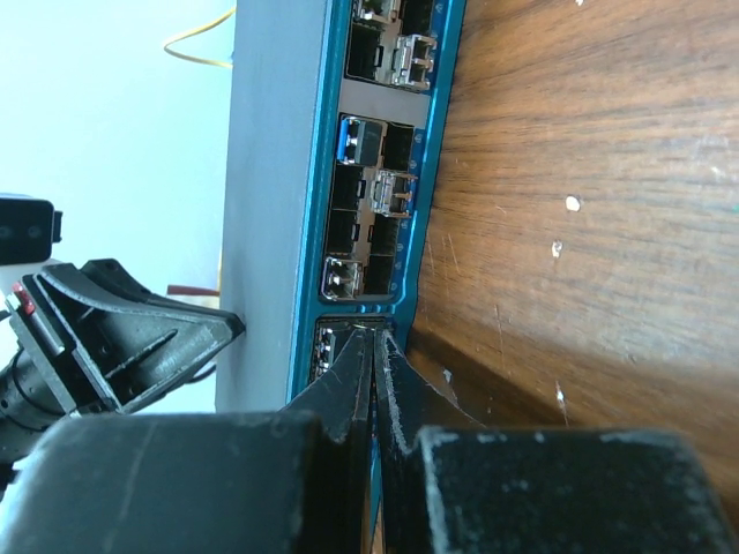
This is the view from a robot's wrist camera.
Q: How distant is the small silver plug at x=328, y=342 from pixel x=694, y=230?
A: About 10.5 cm.
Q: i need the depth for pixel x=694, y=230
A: About 7.4 cm.
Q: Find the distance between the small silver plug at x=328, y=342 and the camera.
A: About 14.9 cm.
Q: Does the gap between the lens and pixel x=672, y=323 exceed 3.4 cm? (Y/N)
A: Y.
